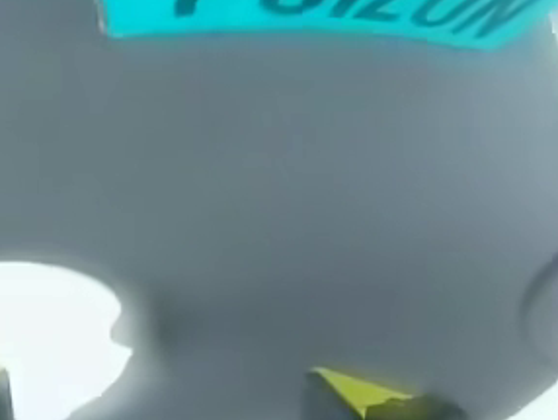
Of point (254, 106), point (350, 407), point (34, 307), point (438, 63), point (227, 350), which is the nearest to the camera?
point (350, 407)

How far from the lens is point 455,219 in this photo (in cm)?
34.4

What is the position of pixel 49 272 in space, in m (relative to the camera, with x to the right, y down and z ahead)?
(-0.138, 0.039, 0.220)

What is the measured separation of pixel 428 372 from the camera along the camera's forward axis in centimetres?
32.1

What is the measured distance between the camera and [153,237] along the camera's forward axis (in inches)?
10.37

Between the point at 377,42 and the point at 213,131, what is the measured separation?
17.7 centimetres

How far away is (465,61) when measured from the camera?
37.6 cm

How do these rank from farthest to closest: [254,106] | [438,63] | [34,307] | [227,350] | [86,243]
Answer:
[438,63], [254,106], [227,350], [86,243], [34,307]

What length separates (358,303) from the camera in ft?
0.999

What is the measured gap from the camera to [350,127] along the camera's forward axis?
32.0 centimetres

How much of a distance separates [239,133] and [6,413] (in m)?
0.239

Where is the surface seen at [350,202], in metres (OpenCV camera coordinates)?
(0.055, -0.006, 0.311)

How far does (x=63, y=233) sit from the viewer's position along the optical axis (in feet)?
0.802

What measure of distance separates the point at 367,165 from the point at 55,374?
264 mm

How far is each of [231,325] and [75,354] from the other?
109mm

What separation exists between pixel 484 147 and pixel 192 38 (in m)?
0.287

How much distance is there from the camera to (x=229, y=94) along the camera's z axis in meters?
0.292

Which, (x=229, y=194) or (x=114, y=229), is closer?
(x=114, y=229)

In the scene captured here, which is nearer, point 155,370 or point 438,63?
point 155,370

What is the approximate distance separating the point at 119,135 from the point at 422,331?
282 millimetres

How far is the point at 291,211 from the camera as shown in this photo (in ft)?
0.970

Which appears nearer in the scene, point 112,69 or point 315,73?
point 112,69

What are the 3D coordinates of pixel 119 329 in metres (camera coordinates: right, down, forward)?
(-0.103, 0.080, 0.250)
